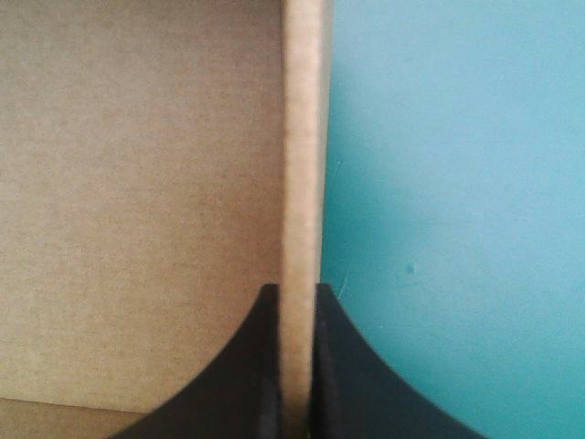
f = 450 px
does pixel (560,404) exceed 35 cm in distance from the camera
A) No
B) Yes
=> A)
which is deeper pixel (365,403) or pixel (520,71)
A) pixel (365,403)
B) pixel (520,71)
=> B)
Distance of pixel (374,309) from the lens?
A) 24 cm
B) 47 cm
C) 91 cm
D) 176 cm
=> A)
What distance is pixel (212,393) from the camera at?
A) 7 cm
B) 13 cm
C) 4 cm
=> A)
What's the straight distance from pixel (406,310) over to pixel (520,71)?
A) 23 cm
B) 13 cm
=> B)
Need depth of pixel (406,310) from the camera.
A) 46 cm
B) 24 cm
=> B)
